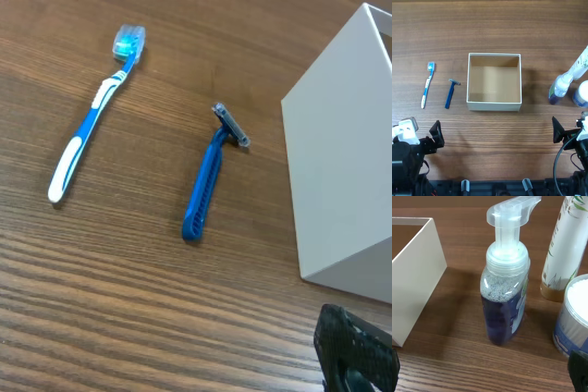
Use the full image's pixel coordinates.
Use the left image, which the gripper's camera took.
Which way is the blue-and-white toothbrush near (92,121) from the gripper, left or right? left
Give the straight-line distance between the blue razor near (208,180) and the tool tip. 16.8 cm, roughly.
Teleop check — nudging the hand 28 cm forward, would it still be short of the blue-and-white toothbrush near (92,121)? No
